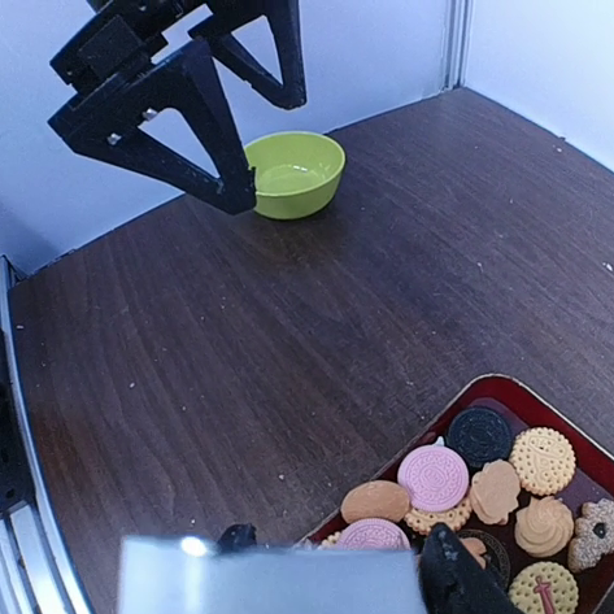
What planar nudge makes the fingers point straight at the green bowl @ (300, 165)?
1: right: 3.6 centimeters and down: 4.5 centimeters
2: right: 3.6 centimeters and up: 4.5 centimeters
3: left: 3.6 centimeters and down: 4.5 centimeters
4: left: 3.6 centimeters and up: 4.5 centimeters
4
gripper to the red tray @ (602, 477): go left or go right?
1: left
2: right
2
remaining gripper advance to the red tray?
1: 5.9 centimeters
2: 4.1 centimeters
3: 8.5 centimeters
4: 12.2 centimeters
4
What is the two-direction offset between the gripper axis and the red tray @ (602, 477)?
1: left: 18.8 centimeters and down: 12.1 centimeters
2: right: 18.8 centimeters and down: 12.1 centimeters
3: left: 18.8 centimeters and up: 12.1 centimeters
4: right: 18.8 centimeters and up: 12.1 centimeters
2
